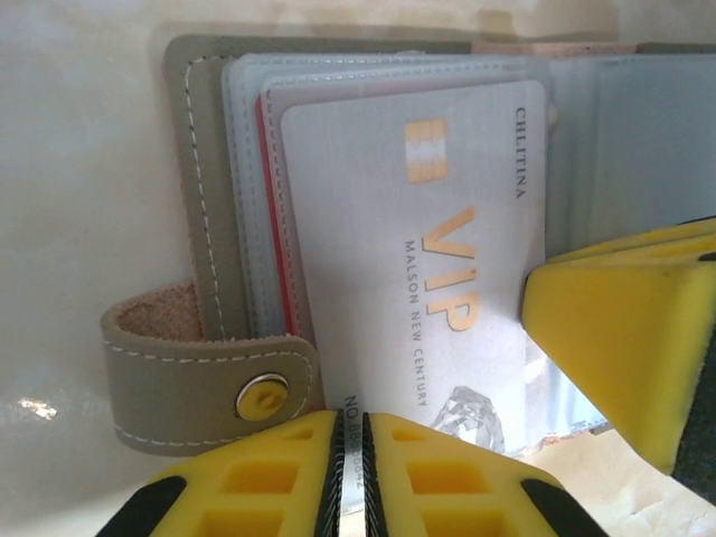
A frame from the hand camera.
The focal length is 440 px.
1. From the whitish-grey credit card at (448, 224), is the gripper toward the left or right edge of the image?
left
2. With the whitish-grey credit card at (448, 224) as the reference, is the card holder at (207, 224) to its left or right in the image?
left
3. To move away from the whitish-grey credit card at (448, 224), should the gripper go up or down in the image?
down
